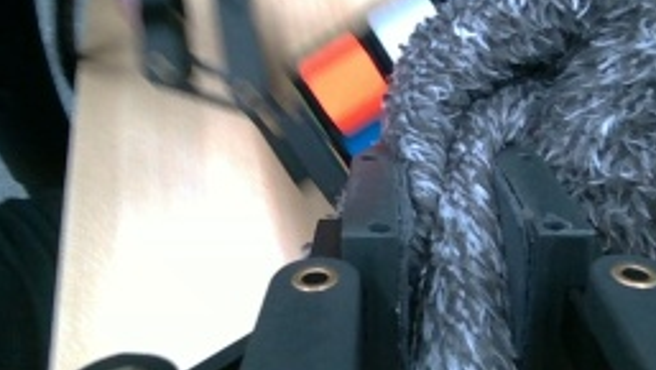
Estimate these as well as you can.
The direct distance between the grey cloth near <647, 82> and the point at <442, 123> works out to 4 centimeters.
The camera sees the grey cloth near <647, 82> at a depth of 9 centimeters.
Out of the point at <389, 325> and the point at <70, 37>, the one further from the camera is the point at <70, 37>.
